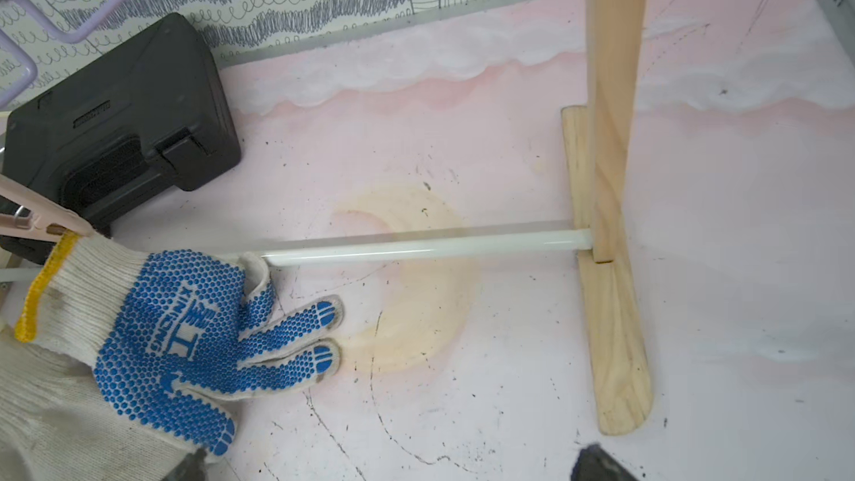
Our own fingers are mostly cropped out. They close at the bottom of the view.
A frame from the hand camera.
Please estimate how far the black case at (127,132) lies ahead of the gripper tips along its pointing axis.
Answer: 0.308 meters ahead.
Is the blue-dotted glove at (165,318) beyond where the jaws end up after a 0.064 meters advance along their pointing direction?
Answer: yep
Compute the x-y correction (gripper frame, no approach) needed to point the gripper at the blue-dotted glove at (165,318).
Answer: Shift 0.148 meters left and 0.062 meters down.
